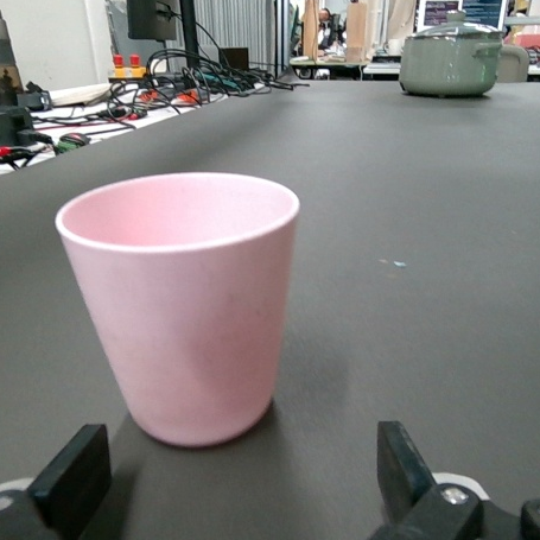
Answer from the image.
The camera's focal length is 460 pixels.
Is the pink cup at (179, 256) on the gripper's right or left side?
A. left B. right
A.
